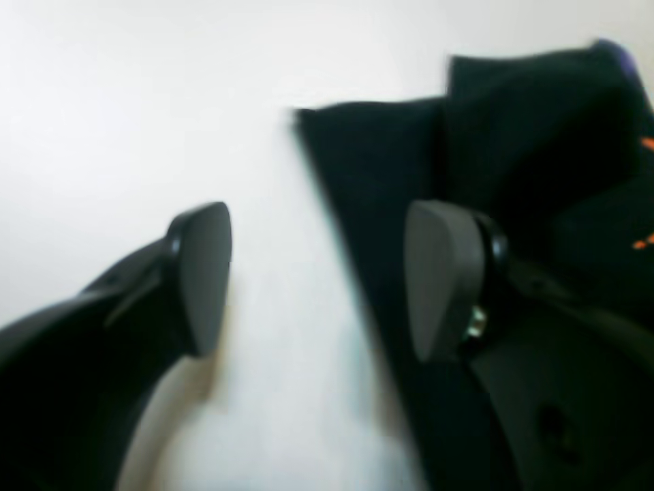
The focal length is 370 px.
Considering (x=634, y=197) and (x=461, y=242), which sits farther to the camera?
(x=634, y=197)

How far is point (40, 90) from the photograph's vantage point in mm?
129

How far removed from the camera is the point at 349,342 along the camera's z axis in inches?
6.48

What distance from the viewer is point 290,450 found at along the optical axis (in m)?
0.145

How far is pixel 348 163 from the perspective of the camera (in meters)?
0.171

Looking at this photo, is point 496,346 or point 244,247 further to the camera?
point 244,247

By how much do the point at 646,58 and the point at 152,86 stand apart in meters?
0.432

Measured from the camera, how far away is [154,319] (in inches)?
3.02

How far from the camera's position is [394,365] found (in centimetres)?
17.0

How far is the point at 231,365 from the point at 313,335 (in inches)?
1.43

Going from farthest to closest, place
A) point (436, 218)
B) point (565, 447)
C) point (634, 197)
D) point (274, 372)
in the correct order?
point (634, 197)
point (274, 372)
point (436, 218)
point (565, 447)

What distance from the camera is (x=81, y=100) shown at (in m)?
0.134

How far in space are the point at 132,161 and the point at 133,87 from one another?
1.18 inches

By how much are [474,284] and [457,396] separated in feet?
0.400

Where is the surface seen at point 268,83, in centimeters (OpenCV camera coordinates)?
(-2.7, -7.4, 16.9)

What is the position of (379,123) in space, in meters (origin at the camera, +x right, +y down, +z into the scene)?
(0.025, -0.057, 0.175)

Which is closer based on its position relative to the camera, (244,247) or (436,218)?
(436,218)

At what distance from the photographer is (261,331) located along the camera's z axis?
0.491ft

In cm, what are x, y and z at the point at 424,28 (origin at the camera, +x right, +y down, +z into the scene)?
(5.8, -12.8, 22.0)

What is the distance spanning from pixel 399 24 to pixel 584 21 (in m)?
0.205

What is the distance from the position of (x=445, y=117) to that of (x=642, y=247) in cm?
13.5

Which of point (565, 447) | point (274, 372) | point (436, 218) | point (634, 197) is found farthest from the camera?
point (634, 197)

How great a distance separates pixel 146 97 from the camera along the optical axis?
0.145 metres
